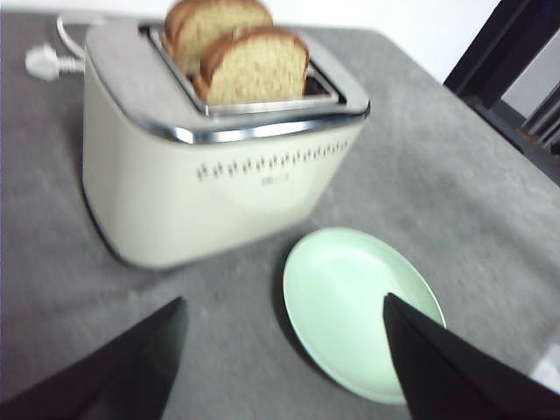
The approach-axis offset between the TCP and the toaster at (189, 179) is 18.7 cm.
The distance from the camera to the plate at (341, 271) is 49.3 cm.
For the fingertips to be even with the bread at (255, 65), the arm must advance 23.8 cm.
Aiming the tool tip at the bread at (255, 65) without moving forward requires 2.6 cm to the left and 6.8 cm up.
Measured left/right from the fingertips, the plate sits 6.7 cm to the right.
